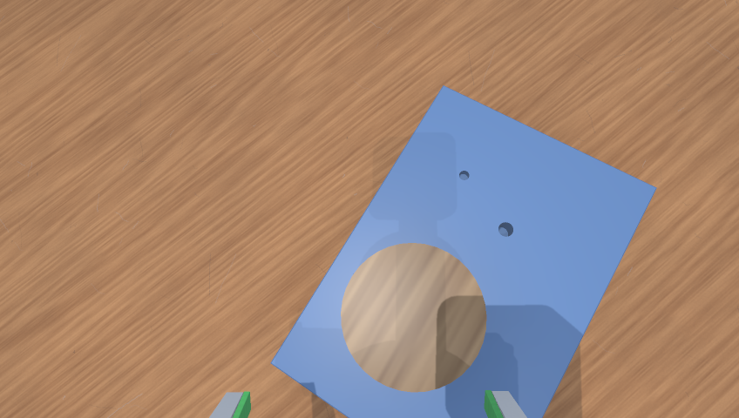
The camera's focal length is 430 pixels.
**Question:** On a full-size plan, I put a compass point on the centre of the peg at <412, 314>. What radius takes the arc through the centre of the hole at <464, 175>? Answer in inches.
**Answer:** 2.7in

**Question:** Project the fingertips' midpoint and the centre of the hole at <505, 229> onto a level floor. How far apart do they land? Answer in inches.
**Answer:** 3.3in

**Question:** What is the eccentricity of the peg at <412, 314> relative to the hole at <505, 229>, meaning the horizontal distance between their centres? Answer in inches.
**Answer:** 2.2in

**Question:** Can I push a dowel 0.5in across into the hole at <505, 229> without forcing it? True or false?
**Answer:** false

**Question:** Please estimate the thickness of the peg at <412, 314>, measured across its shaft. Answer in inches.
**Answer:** 1.9in

